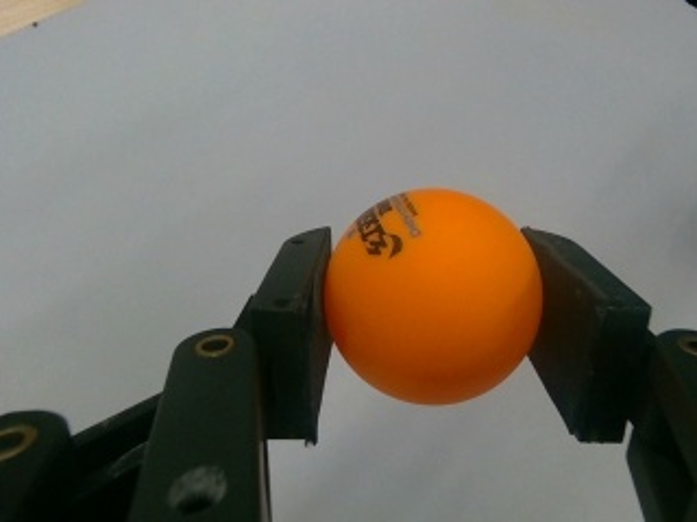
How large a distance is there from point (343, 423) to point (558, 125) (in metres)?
0.222

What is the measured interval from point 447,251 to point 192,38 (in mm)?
253

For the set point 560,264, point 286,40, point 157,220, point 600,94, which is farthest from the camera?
point 600,94

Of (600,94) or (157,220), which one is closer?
(157,220)

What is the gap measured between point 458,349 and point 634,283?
0.719ft

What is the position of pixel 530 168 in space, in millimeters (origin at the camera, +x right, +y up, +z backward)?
(107, 54, -271)

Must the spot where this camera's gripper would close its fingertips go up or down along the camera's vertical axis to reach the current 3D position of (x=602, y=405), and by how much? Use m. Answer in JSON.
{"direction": "down", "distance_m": 0.022}

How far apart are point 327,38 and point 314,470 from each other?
243 mm

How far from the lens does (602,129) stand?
0.292m

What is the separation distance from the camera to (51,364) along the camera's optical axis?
7.68 inches

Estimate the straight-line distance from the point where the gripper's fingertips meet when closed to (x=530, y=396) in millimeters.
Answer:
139

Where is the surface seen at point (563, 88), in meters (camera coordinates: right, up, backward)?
(0.142, 0.114, -0.302)

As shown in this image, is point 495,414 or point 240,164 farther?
point 240,164

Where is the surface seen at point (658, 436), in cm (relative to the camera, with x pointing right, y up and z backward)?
(4.6, -2.6, -6.7)

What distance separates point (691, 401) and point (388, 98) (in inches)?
9.78

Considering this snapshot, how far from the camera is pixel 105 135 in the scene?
24.1 cm

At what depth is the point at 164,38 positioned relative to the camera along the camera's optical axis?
27.1cm

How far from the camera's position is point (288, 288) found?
0.269ft

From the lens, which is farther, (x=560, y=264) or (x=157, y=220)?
(x=157, y=220)

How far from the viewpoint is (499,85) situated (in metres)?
0.295

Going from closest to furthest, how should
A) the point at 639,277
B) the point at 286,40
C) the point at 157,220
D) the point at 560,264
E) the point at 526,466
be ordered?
the point at 560,264 < the point at 526,466 < the point at 157,220 < the point at 639,277 < the point at 286,40

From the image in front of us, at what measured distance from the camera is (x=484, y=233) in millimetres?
85

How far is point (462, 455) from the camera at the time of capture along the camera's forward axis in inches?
7.88

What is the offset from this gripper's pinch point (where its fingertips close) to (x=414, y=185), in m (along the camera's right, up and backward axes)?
(0.020, 0.043, -0.144)

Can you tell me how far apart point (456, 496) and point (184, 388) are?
0.166m

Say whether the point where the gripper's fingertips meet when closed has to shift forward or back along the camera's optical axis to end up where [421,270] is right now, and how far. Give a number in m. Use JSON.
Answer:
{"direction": "back", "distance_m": 0.030}

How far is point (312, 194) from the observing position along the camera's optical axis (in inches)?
9.59
